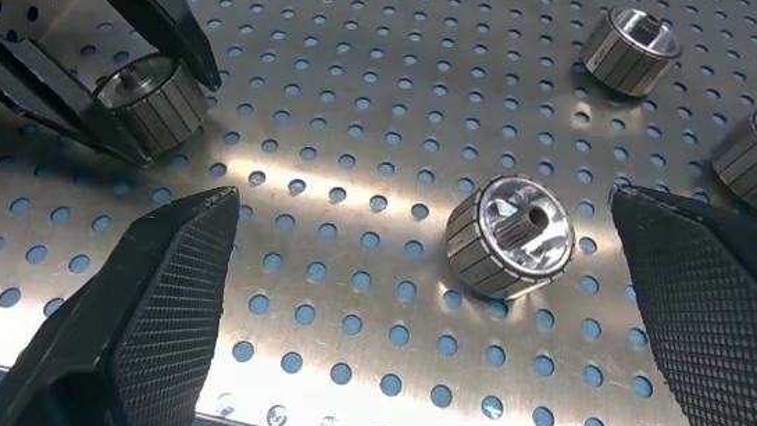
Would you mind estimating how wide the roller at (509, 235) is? 4.3 cm
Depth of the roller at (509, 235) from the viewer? 17.2 cm
